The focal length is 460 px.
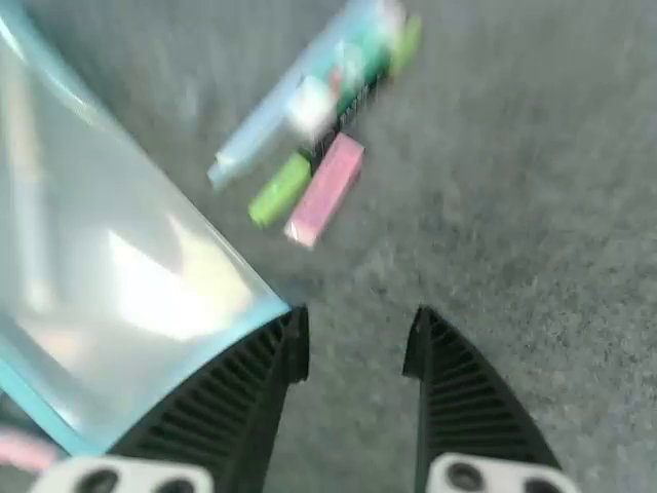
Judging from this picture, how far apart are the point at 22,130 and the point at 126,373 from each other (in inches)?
5.06

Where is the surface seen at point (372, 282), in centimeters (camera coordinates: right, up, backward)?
(1.8, -1.9, -24.8)

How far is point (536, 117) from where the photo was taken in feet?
0.861

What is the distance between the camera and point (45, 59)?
0.229 metres

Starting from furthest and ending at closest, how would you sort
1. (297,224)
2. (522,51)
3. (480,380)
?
(522,51)
(297,224)
(480,380)

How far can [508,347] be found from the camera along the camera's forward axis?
0.853 feet

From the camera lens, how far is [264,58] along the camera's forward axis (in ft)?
0.800

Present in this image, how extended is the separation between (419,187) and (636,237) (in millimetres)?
134

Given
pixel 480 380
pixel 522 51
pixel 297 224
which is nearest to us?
pixel 480 380

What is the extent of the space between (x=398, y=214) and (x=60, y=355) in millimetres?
184

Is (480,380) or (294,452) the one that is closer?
(480,380)

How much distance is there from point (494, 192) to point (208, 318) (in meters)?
0.168

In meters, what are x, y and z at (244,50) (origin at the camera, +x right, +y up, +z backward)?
(-0.049, 0.103, -0.243)

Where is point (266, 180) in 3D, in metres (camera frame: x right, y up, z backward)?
(-0.038, 0.035, -0.242)

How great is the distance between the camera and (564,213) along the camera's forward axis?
0.264 m

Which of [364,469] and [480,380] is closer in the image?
[480,380]

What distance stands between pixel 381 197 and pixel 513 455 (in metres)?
0.180

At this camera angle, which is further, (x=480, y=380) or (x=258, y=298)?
(x=258, y=298)

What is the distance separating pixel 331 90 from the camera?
0.757 ft

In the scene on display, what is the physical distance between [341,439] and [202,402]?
0.172 m

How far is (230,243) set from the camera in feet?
0.780

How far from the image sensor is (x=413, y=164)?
0.826 ft

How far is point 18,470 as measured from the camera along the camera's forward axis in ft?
0.739
